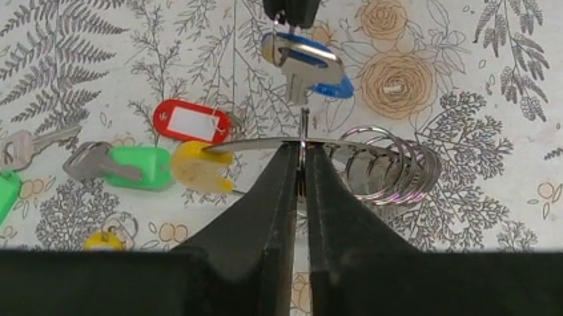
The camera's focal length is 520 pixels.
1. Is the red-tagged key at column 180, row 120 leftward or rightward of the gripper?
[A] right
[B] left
B
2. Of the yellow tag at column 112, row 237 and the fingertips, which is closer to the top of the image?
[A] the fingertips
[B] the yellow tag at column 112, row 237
A
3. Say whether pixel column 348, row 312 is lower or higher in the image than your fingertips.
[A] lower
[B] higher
A
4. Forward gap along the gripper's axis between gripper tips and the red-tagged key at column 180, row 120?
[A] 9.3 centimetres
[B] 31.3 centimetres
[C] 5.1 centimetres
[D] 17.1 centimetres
A
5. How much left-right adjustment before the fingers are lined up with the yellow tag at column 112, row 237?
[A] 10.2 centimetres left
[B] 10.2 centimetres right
A
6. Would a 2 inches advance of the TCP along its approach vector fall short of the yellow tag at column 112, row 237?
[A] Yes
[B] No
B
